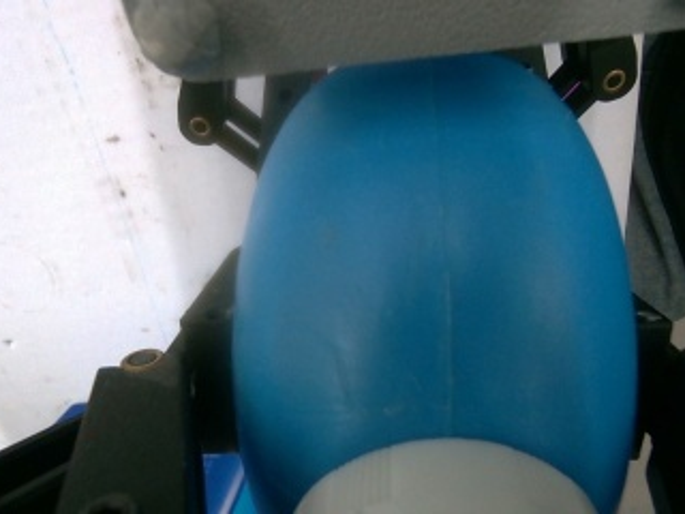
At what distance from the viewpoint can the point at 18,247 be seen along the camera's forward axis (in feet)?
0.980

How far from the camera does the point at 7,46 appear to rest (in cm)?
25.1

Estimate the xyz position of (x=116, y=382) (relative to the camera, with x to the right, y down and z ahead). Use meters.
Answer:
(-0.033, 0.018, 0.069)

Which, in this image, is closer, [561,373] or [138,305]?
[561,373]

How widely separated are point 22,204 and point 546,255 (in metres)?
0.318

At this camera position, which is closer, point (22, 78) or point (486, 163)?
point (486, 163)

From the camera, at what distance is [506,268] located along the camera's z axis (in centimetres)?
6.3

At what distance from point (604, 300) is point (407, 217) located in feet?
0.100

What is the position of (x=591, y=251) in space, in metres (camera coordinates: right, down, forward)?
(0.036, -0.001, 0.065)

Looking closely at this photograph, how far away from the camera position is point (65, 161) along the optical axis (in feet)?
0.900

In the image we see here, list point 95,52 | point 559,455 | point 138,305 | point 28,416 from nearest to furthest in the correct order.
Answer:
1. point 559,455
2. point 95,52
3. point 138,305
4. point 28,416

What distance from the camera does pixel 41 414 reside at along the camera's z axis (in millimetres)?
354

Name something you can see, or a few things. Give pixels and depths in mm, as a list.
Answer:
- bottle (437, 290): 63 mm

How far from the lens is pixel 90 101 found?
0.851 feet

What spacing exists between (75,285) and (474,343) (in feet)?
1.021

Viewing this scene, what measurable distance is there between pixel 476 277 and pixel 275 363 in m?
0.031

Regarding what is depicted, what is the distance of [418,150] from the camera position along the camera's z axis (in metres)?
0.067

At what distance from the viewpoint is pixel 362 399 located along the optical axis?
0.204 ft
